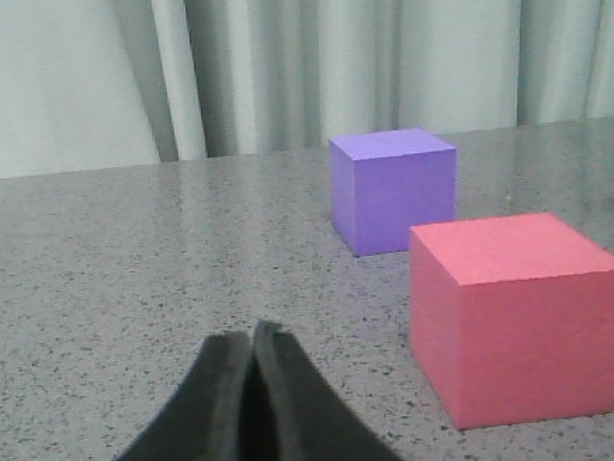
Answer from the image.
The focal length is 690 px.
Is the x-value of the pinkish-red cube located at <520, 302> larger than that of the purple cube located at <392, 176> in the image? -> yes
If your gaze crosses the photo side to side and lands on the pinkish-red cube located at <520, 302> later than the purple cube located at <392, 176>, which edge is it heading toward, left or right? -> right
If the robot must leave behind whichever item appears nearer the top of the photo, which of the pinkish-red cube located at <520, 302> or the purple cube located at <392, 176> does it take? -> the pinkish-red cube
